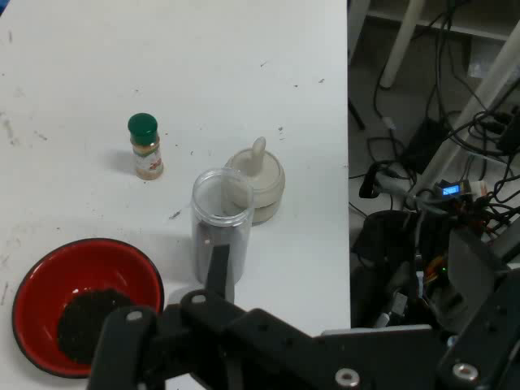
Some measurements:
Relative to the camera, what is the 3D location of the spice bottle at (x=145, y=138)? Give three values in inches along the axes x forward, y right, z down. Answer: (24.2, -5.7, -2.8)
